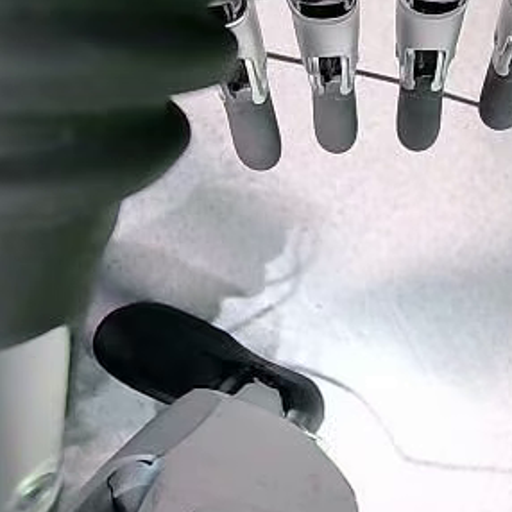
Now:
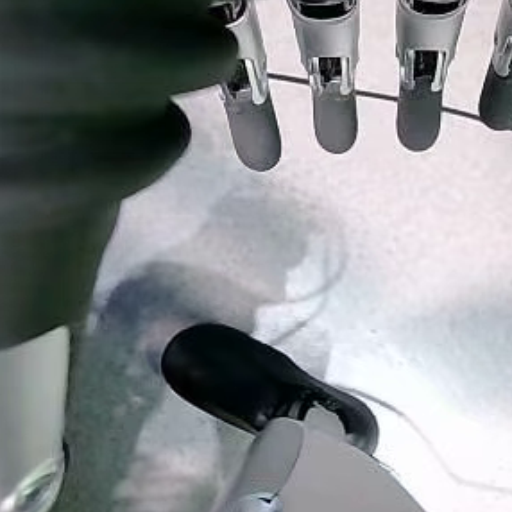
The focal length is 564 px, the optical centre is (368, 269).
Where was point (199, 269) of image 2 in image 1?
[133, 245]
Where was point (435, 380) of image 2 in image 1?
[382, 353]
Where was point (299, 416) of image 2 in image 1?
[231, 390]
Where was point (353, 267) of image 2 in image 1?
[296, 241]
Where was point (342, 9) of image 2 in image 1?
on the gripper
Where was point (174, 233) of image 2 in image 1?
hidden
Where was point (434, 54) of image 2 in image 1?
on the gripper
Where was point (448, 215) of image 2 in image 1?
[393, 186]
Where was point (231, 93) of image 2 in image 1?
on the gripper
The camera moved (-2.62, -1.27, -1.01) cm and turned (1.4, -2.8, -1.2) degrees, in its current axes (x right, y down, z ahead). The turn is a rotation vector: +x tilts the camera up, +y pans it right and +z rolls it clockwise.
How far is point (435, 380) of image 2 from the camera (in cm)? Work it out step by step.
Match in image 1: (382, 353)
Lens distortion: small
With the camera's turn undone = (382, 353) rotated by (-1.4, 2.8, 1.2) degrees = (408, 368)
Shift in x = 408 - 435 = -27 px
Pixels from centre = 408 - 368 = 40 px
Depth = (focal length * move right - pixels from centre * move ahead) / shift = (564 * (-2.62) - 40 * (-1.01)) / (-27) = (-1477.68 - (-40.4)) / (-27) = -1437.28 / (-27) = 53.2 cm
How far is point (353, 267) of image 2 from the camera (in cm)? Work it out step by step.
Match in image 1: (296, 241)
Lens distortion: small
With the camera's turn undone = (296, 241) rotated by (-1.4, 2.8, 1.2) degrees = (324, 254)
Shift in x = 324 - 353 = -29 px
Pixels from centre = 324 - 368 = -44 px
Depth = (focal length * move right - pixels from centre * move ahead) / shift = (564 * (-2.62) - (-44) * (-1.01)) / (-29) = (-1477.68 - 44.44) / (-29) = -1522.12 / (-29) = 52.5 cm
